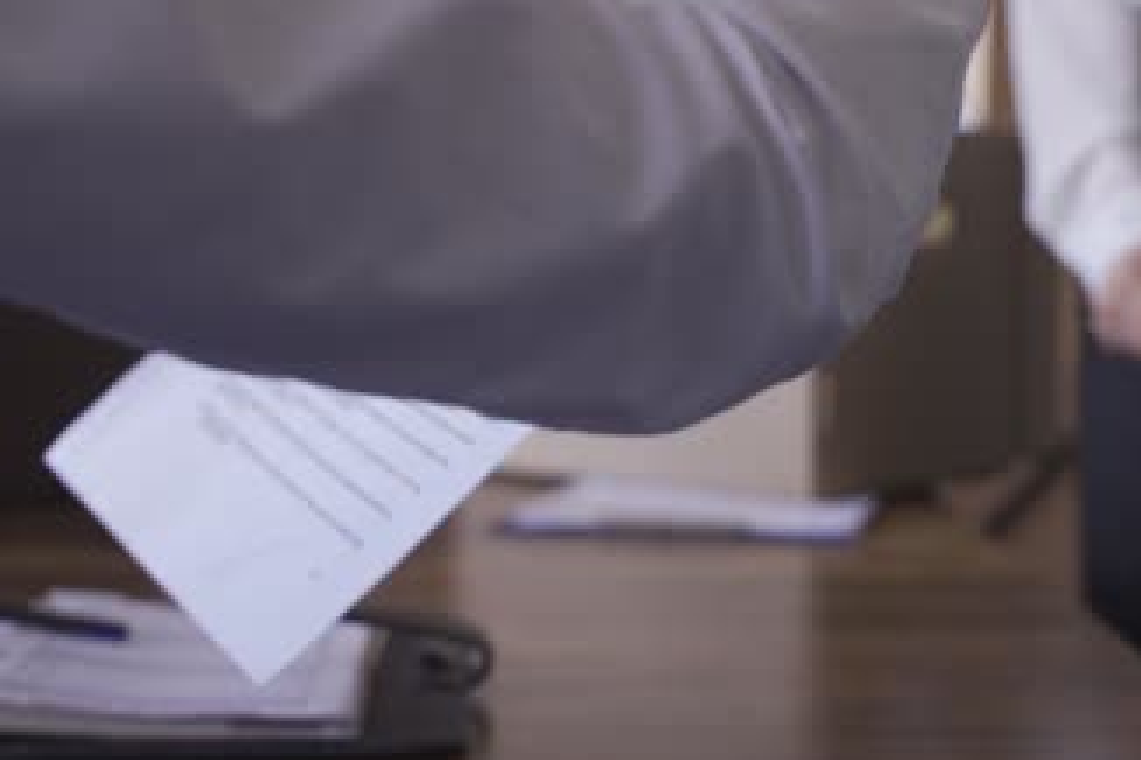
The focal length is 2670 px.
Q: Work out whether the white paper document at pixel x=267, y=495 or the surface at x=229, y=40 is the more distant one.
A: The white paper document at pixel x=267, y=495 lies farther out.
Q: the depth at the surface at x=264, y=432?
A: Somewhere near 1.68 metres.
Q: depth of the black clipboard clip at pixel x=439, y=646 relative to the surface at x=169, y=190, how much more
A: Depth difference is 0.68 metres.
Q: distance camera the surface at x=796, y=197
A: Approximately 1.30 metres.
